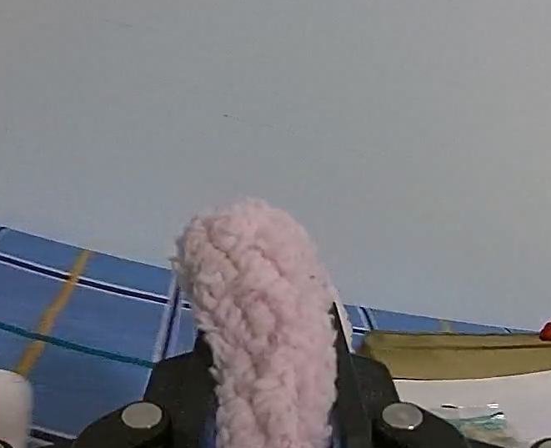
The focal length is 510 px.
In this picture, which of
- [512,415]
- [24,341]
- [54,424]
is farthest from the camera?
[512,415]

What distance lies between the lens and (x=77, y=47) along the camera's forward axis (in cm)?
34.4

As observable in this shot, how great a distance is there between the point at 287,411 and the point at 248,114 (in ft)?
1.019

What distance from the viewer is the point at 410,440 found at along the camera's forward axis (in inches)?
2.95

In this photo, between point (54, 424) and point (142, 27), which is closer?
point (54, 424)

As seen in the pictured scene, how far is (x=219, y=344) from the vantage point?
9.6 cm

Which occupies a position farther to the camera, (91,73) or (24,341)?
(91,73)

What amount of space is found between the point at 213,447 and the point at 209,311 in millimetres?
28

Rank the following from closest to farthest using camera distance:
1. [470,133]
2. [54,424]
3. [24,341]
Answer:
1. [54,424]
2. [24,341]
3. [470,133]

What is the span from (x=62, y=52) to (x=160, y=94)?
83mm

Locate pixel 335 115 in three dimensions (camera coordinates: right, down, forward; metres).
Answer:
(0.045, -0.080, 0.377)

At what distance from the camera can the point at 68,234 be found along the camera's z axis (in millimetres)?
404

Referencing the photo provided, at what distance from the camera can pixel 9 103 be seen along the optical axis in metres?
0.356

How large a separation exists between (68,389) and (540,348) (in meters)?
0.357

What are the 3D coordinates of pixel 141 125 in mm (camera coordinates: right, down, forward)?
(-100, -73, 372)

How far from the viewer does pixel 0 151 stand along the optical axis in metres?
0.371

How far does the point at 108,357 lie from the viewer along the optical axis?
304 millimetres

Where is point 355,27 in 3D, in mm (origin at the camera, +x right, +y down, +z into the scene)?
(59, -141, 350)

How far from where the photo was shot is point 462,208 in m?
0.413

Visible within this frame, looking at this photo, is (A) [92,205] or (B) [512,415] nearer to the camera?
(B) [512,415]

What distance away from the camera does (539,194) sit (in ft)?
1.330

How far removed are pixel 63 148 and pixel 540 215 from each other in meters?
0.404

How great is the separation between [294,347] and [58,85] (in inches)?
13.14
